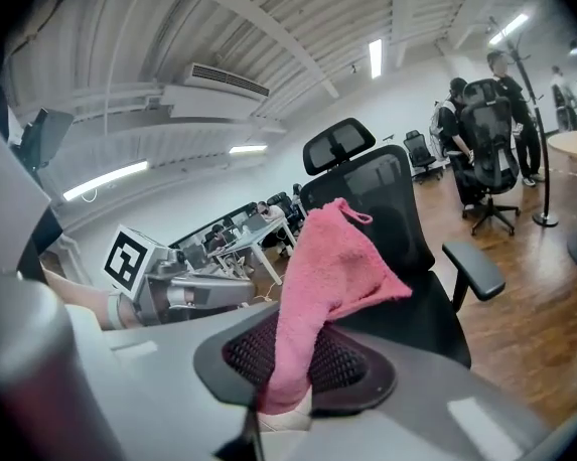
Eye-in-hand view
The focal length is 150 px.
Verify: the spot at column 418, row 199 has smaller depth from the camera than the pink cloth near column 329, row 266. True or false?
False.
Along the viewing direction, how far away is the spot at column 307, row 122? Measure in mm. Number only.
3192
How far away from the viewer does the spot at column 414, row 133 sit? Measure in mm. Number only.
2290
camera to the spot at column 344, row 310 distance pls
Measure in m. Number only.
0.082
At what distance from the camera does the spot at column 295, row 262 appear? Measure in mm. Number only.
95
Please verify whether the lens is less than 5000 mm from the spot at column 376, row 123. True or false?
True.
